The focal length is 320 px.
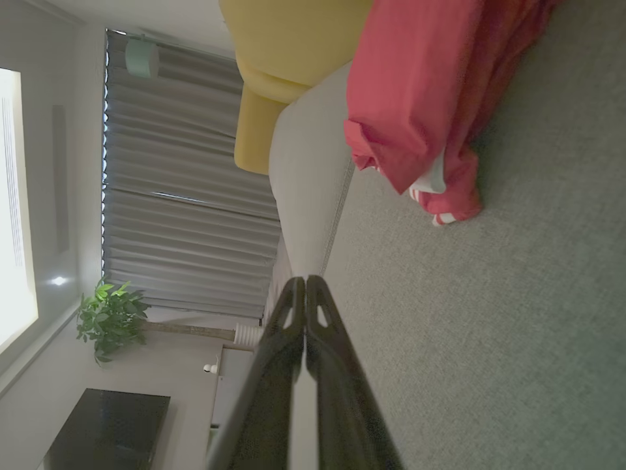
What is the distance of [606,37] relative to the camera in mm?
133

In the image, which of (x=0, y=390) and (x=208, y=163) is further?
(x=208, y=163)

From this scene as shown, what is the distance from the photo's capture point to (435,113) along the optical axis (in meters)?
0.153

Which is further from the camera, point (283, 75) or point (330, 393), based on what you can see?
point (283, 75)

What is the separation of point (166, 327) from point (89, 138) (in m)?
2.135

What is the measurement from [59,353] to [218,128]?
2.785 m

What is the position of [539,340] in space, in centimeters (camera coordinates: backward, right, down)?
(-13.3, 9.5, 4.4)

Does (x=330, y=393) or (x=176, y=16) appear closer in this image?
(x=330, y=393)

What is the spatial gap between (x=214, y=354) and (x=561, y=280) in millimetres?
3713

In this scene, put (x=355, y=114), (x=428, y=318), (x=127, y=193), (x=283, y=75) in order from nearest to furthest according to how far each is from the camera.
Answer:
1. (x=428, y=318)
2. (x=355, y=114)
3. (x=283, y=75)
4. (x=127, y=193)

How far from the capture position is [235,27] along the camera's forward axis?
87.4 centimetres

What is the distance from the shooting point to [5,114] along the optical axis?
7.780 ft

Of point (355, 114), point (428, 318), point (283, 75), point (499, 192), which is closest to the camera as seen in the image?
point (499, 192)

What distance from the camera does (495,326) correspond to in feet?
0.503

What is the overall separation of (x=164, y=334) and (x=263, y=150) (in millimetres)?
2348

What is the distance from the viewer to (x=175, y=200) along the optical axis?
366.5 cm

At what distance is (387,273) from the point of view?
25.7 centimetres

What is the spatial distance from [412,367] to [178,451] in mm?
2847

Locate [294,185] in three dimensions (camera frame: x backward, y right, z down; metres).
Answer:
(-0.959, -0.055, -0.144)

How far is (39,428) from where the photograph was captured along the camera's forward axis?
2.203 meters

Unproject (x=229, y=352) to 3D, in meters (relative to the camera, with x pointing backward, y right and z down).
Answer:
(-3.087, -0.834, 1.165)

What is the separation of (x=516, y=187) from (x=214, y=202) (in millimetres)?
3815

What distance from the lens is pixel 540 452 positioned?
0.122m
